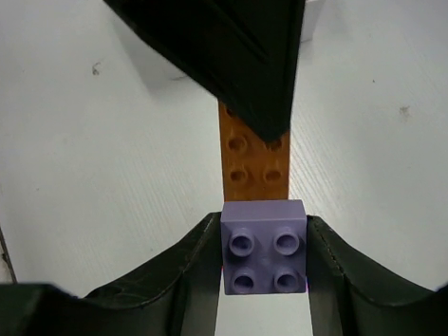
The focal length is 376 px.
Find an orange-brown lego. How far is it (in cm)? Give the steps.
Pixel: (254, 161)
Opposite edges: (221, 152), (290, 152)
Span in pixels = 290 - 221 = 69 px
Actual span ≈ 3.1 cm
Depth = focal length · actual span / span in pixels = 376 · 3.1 / 69 = 16.9 cm
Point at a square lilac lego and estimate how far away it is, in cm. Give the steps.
Pixel: (264, 257)
Opposite edges: (263, 200), (266, 293)
Span in pixels = √((266 - 263)² + (293 - 200)²) = 93 px
Actual span ≈ 3.4 cm
Depth = focal length · actual span / span in pixels = 376 · 3.4 / 93 = 13.7 cm
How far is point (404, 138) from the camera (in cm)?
42.1
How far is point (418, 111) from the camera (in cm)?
43.4
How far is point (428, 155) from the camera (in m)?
0.416
